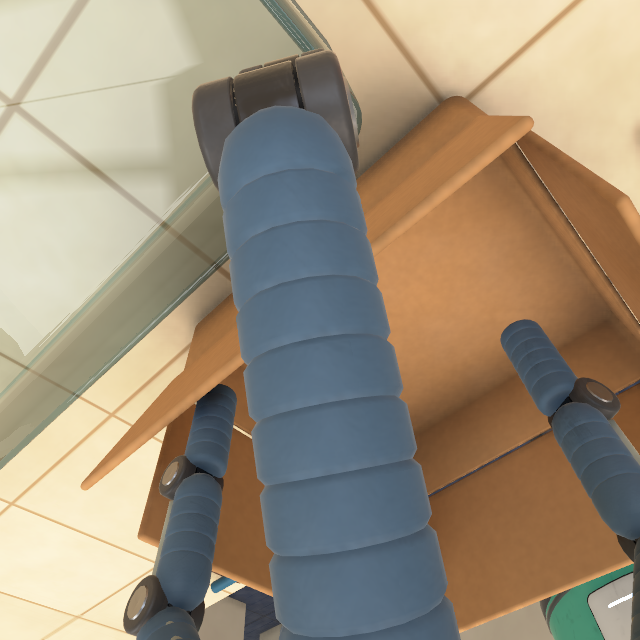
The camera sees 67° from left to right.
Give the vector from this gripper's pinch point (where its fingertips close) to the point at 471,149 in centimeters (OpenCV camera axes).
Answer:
(3.5, -4.1, -3.2)

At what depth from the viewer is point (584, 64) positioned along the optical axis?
249 mm

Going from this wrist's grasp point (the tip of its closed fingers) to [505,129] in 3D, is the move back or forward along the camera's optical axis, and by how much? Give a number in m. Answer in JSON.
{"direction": "back", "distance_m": 0.048}

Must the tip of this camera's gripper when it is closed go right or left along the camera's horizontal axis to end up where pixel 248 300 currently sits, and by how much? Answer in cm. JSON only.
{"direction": "left", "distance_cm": 1.7}

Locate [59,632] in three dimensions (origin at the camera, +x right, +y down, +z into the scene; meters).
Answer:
(-0.318, 0.381, 0.593)

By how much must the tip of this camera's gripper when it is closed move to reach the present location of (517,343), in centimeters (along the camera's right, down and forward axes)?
(6.3, 1.8, 0.3)

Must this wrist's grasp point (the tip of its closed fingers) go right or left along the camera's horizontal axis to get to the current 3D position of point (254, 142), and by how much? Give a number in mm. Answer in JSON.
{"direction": "left", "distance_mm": 16}

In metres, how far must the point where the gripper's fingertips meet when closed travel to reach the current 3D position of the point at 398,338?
0.176

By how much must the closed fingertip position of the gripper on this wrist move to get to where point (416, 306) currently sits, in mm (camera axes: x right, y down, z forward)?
(56, 0, 153)

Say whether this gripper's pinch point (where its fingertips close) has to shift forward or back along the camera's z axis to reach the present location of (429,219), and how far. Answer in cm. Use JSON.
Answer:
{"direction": "forward", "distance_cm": 11.6}

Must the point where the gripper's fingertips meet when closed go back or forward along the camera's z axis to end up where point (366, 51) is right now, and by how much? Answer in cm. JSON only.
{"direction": "forward", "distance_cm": 6.5}

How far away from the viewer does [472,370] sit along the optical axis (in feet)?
1.201

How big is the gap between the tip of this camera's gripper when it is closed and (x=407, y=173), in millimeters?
87

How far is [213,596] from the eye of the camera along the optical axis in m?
0.558

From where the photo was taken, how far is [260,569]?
254 mm

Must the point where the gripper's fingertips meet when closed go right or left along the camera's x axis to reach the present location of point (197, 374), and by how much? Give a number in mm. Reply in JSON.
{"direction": "left", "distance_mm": 61}

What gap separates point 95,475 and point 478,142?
0.188 metres

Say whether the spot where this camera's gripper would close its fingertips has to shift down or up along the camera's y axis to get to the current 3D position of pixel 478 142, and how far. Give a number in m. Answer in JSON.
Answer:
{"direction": "up", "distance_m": 0.043}

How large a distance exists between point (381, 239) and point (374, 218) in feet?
0.151
